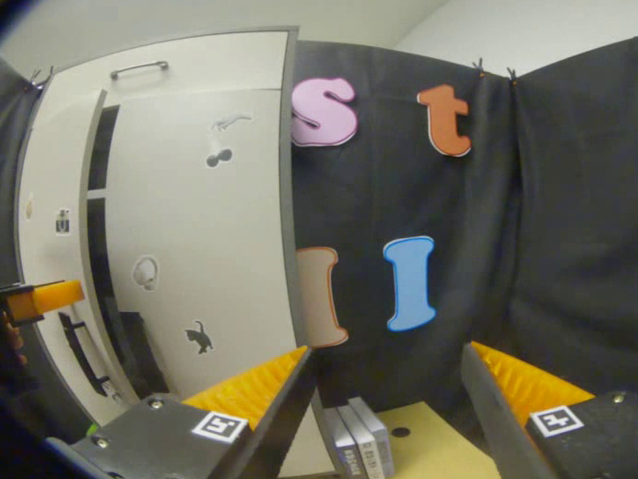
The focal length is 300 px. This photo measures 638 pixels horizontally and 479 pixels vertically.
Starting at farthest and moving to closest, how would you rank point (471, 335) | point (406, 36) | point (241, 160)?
point (406, 36)
point (471, 335)
point (241, 160)

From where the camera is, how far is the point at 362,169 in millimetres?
746

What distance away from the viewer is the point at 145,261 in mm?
377

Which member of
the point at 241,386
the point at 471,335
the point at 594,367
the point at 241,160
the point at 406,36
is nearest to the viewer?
the point at 241,386

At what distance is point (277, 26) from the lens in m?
0.403

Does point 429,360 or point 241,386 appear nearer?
point 241,386

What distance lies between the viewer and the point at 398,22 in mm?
1684

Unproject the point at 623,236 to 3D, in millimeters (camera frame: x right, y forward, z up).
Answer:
(747, 453, -4)

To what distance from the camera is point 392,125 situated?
75.2 centimetres

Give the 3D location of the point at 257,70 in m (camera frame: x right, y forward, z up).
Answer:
(-0.113, 0.396, 0.294)

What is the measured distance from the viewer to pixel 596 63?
17.39 inches

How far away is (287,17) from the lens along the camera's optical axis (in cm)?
165.1

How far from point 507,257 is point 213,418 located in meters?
0.949

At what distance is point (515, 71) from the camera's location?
86.4 cm

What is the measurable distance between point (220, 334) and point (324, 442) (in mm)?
306

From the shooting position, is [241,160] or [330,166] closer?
[241,160]

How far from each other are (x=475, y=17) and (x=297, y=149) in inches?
58.87

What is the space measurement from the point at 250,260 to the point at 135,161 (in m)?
0.243

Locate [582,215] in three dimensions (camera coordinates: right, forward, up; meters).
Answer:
(0.706, 0.576, 0.068)

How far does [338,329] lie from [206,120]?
634 mm

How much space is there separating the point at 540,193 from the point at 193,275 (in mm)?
925

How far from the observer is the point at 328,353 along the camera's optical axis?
2.524 ft
